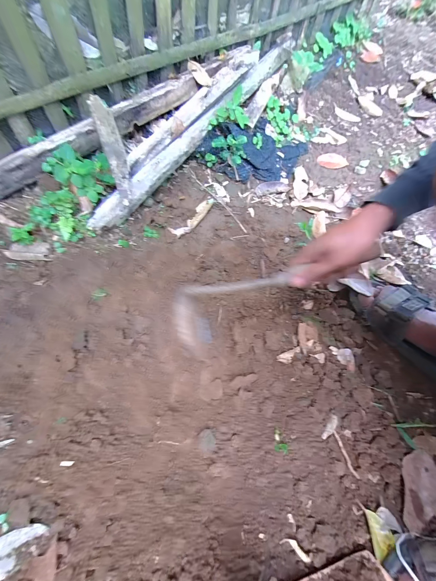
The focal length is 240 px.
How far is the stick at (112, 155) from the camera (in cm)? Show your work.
Edge pixels: (93, 94), (128, 205)
Real size ≈ 24.9 cm
Size in the image = √((128 - 93)² + (205 - 94)²) = 116 px
Distance = focal length × real size / size in the image = 240 × 24.9 / 116 = 51.5 cm
